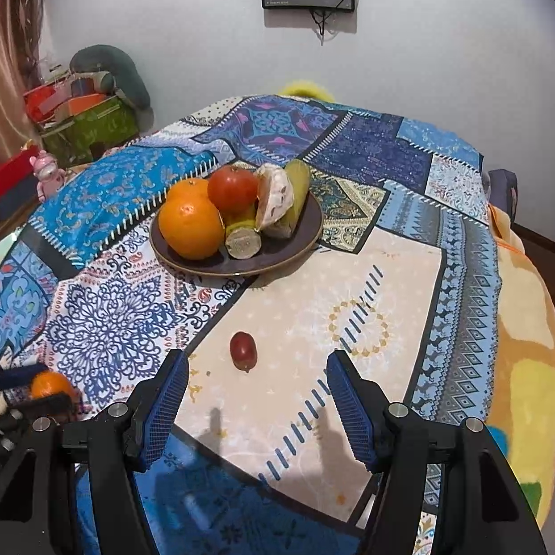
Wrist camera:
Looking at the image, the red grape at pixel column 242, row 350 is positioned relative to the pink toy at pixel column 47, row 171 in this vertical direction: down.
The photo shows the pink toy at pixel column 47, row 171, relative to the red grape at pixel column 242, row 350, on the left.
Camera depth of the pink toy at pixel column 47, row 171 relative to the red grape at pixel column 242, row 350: farther.
